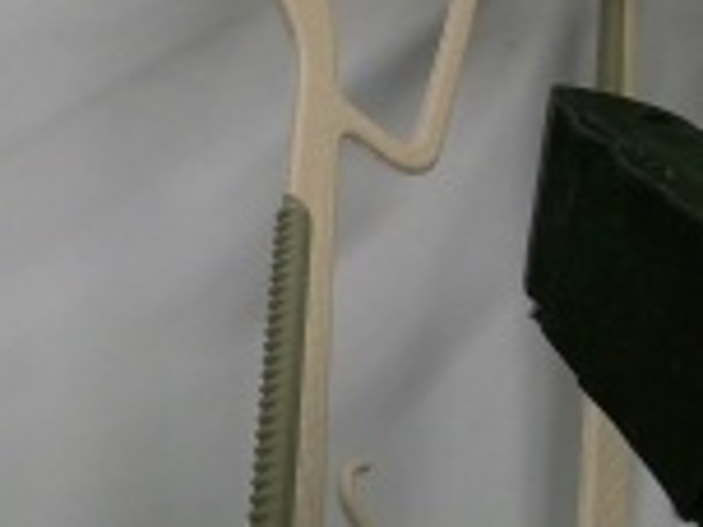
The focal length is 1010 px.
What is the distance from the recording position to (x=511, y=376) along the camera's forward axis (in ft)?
0.758

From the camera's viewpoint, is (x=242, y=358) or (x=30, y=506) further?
(x=242, y=358)

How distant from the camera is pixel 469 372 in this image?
22.9 centimetres

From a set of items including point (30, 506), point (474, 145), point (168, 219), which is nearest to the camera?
point (30, 506)

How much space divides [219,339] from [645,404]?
0.448 ft

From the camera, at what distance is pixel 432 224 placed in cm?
25.9

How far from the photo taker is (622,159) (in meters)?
0.094

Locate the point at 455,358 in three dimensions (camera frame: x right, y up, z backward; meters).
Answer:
(0.022, -0.020, -0.231)

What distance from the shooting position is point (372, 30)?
0.315 metres

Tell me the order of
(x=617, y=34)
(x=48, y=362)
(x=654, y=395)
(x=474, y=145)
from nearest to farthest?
1. (x=654, y=395)
2. (x=48, y=362)
3. (x=474, y=145)
4. (x=617, y=34)

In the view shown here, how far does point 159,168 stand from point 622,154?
0.569ft

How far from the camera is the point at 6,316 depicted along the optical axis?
0.210 meters

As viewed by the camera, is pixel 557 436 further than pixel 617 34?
No

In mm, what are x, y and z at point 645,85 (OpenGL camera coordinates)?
(89, 56, -325)

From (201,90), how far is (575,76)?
119mm

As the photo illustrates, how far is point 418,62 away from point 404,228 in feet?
0.244

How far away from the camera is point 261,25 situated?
30.4 centimetres

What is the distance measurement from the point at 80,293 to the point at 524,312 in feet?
0.337

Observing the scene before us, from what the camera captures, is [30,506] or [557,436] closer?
[30,506]

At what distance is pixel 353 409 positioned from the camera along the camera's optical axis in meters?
0.214

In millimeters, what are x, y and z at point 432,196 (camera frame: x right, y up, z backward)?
(20, 18, -266)

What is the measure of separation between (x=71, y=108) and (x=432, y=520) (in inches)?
5.49

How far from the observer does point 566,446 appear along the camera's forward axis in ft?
0.726
